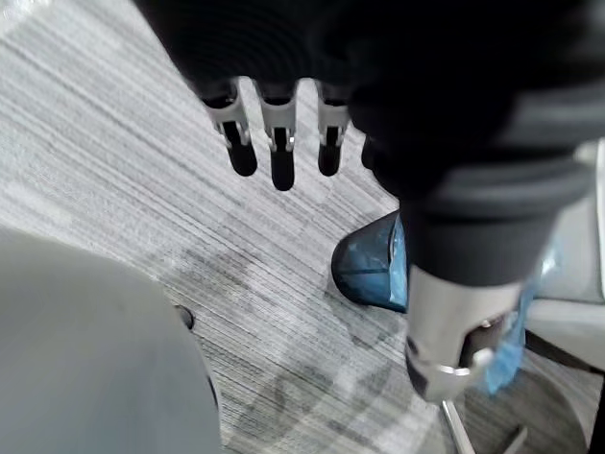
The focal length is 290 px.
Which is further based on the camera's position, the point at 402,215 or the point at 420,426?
the point at 420,426

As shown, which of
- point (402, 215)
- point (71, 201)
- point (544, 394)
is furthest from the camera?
point (544, 394)

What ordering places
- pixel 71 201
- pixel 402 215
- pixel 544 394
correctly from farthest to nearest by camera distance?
pixel 544 394
pixel 71 201
pixel 402 215

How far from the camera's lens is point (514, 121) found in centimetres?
4.5

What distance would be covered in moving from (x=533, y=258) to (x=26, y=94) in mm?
678

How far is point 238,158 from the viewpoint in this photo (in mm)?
160

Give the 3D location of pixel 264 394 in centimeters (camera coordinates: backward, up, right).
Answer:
(-51.1, -29.6, -6.6)

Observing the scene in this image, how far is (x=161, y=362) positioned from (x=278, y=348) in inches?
15.28

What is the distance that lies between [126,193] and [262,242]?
0.239 m

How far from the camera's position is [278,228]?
0.568 m

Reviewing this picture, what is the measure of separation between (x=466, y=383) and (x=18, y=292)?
0.177 metres

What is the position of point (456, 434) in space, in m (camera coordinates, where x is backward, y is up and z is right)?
(-0.608, -0.450, 0.335)

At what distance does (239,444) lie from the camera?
485mm

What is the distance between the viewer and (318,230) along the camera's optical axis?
59.5 centimetres

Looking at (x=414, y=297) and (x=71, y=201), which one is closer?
(x=414, y=297)

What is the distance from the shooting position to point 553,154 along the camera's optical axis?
47 millimetres

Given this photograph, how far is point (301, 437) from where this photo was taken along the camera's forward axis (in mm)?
520

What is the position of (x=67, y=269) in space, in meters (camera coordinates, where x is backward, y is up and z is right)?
(-0.164, -0.023, -0.129)

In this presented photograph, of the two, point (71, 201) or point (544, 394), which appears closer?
point (71, 201)

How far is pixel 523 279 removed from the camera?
6.5cm

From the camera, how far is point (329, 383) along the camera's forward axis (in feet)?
1.807

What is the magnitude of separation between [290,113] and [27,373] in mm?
144

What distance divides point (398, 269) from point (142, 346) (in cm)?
35.1
